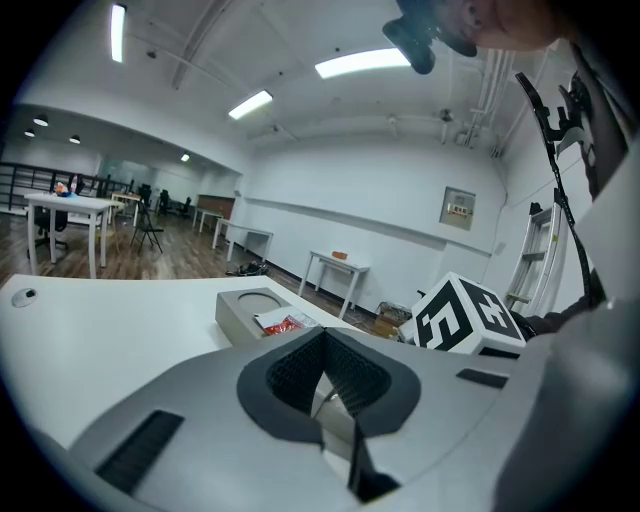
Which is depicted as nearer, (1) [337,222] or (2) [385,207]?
(2) [385,207]

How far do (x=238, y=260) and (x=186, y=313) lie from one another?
3.039 metres

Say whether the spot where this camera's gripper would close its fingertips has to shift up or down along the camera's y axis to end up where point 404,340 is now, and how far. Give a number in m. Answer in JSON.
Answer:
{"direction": "down", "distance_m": 0.029}

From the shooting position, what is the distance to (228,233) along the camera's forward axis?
409.0 cm

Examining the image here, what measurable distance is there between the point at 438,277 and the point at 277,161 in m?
4.048

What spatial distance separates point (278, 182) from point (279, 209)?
653 mm

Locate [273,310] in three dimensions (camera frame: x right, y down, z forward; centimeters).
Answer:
(-8.2, 9.5, 23.9)

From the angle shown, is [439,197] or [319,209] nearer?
[439,197]

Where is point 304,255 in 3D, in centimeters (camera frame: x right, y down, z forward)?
(-34.3, 3.0, 288.0)

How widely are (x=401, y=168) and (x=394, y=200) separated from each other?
55.4 centimetres

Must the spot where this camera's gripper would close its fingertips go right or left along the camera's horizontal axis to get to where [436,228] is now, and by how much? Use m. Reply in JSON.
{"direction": "right", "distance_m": 1.547}

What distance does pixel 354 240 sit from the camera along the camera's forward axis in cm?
242.4

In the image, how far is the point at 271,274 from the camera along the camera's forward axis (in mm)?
2770

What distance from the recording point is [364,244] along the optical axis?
2.344 metres

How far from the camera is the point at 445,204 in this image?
1711 millimetres

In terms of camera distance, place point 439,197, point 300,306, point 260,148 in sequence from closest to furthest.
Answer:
1. point 300,306
2. point 439,197
3. point 260,148

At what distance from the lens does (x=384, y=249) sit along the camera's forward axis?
219.2cm

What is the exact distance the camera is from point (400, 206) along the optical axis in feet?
6.626

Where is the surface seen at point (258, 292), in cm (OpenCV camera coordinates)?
(-13.0, 7.9, 28.9)

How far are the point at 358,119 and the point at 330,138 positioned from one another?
743 mm

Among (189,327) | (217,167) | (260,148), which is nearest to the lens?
(189,327)

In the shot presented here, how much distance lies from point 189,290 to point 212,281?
0.290 ft

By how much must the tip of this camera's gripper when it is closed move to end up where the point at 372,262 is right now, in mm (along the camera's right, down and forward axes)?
(766, 79, 2165)

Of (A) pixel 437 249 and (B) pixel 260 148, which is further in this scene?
(B) pixel 260 148

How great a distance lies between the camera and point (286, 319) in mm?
222

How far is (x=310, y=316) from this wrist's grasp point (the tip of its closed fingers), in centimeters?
31.1

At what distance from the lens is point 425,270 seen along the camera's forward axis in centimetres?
189.3
